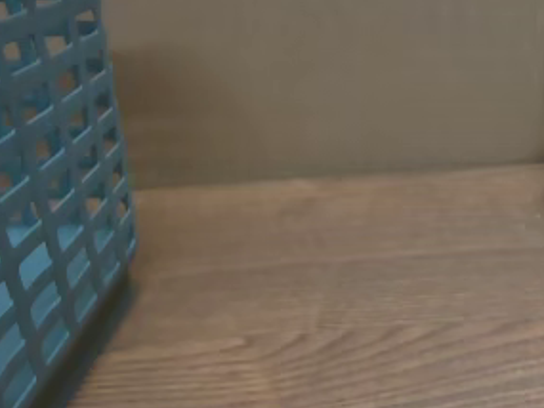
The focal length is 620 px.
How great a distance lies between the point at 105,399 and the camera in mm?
374

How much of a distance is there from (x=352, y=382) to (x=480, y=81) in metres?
0.345

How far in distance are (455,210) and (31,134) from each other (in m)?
0.335

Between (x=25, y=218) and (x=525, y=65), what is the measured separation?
441mm

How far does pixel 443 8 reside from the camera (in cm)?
55.0

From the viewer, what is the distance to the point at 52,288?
35.1cm

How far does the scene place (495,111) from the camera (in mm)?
577

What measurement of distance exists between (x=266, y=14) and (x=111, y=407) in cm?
36.7

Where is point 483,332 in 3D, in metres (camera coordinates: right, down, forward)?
(0.132, 0.080, 0.368)

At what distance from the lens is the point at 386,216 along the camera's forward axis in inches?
20.85

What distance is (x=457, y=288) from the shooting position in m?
0.414

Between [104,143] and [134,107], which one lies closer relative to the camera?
[104,143]

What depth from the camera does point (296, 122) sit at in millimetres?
620

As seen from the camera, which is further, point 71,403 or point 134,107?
point 134,107

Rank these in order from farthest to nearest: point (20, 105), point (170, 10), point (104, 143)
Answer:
point (170, 10), point (104, 143), point (20, 105)

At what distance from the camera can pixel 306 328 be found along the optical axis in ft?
1.320

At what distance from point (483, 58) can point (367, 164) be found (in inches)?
6.01

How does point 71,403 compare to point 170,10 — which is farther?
point 170,10

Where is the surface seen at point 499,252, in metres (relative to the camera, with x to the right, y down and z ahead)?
(0.172, 0.036, 0.449)

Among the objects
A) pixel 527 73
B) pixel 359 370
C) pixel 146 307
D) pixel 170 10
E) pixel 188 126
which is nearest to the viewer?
pixel 359 370

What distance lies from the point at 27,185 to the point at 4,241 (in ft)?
0.104

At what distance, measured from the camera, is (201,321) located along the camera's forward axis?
0.432 metres

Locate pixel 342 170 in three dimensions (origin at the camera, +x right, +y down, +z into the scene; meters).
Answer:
(0.073, -0.033, 0.632)
